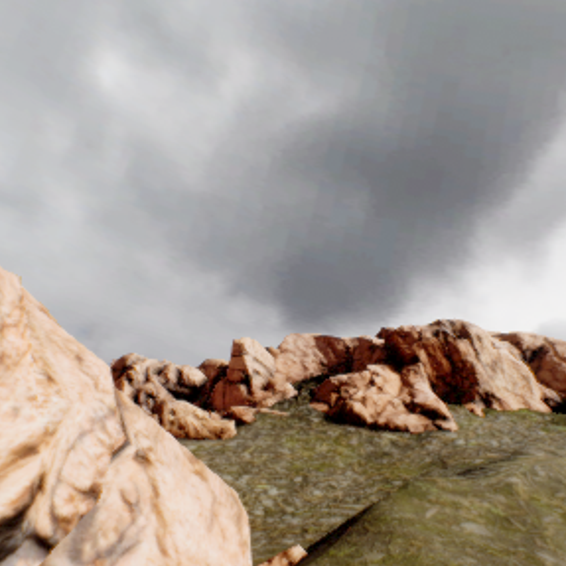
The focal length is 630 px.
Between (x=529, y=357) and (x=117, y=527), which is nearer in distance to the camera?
(x=117, y=527)

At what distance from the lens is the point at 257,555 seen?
29.8m

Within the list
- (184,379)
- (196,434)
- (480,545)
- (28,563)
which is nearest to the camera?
(28,563)

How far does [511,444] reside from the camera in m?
51.7

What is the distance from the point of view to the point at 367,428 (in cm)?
5806

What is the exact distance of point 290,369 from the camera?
245 feet

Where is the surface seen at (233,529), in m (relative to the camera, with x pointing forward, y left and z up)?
(21.15, 1.62, -8.58)

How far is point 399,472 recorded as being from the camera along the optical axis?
45375 millimetres

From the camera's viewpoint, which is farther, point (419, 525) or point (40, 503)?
point (419, 525)

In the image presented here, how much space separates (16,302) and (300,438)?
44.7m

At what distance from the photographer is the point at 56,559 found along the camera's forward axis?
13.6m

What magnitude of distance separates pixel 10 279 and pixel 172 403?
52.3 metres

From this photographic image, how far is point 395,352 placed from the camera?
70.2m

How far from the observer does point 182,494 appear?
1851 centimetres

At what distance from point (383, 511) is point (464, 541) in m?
3.38

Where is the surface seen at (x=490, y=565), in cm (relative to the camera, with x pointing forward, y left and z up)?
(1830, -644, -882)

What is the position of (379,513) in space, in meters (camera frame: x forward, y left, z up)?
(22.73, -3.69, -8.79)

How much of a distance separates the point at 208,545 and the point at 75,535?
5.62m

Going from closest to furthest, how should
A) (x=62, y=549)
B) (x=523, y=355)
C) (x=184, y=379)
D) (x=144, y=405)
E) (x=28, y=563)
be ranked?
1. (x=28, y=563)
2. (x=62, y=549)
3. (x=144, y=405)
4. (x=523, y=355)
5. (x=184, y=379)

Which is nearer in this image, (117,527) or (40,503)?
(40,503)

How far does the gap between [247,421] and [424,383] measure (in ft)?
63.6

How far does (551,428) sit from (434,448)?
594 inches

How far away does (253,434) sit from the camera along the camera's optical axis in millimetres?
54683
